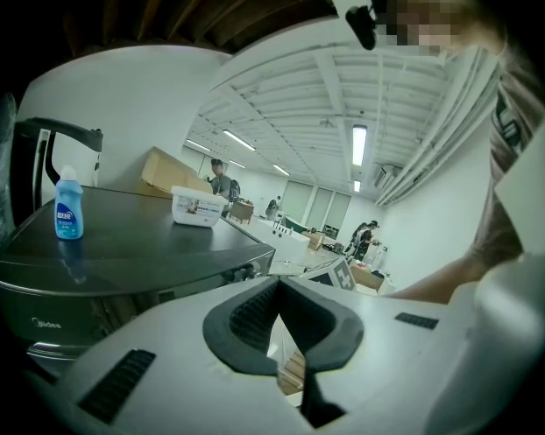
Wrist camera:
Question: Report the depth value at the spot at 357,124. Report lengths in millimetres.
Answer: Looks like 1316 mm.

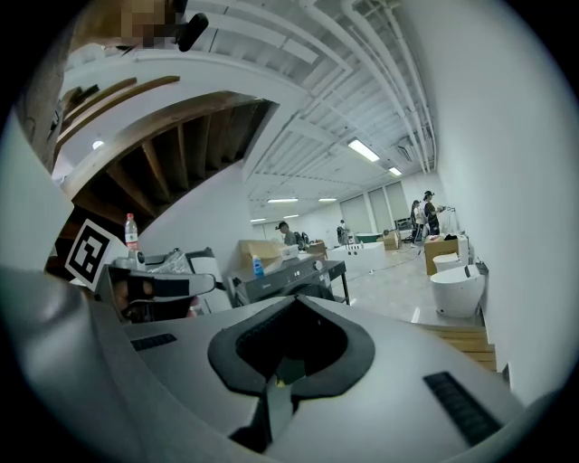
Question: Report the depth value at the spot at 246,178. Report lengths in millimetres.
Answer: Looks like 2636 mm.

